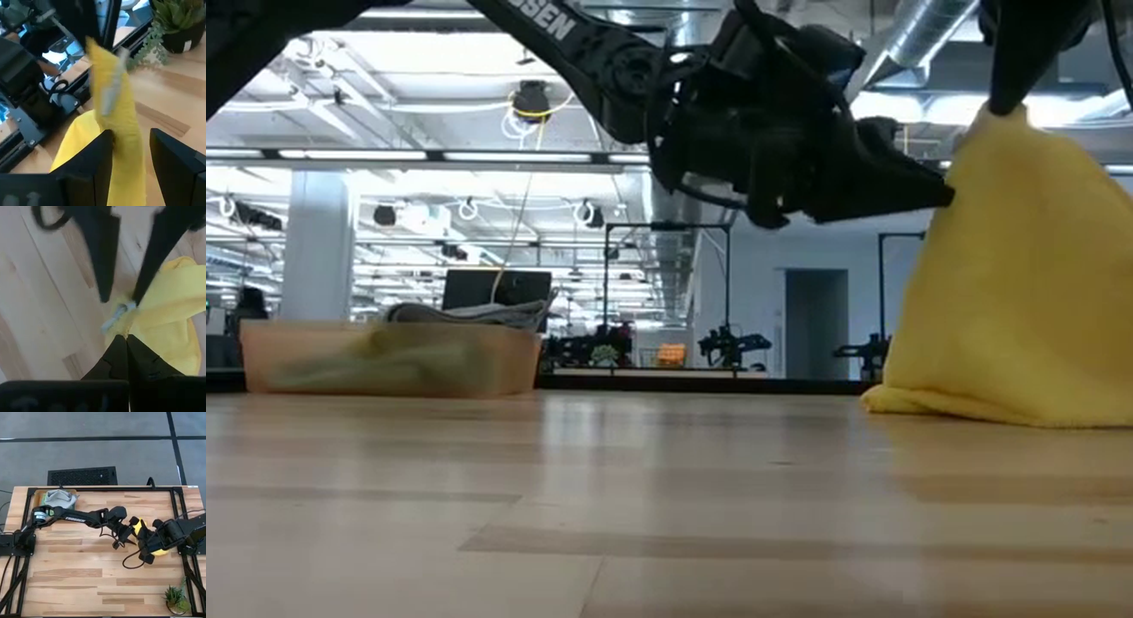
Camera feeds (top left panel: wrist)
### What does the arm have to do, in the gripper's frame, to bring its fingertips to the yellow cloth at (114, 114)? Answer in a sentence.
Move the gripper 9 mm left, 14 mm up and 0 mm back.

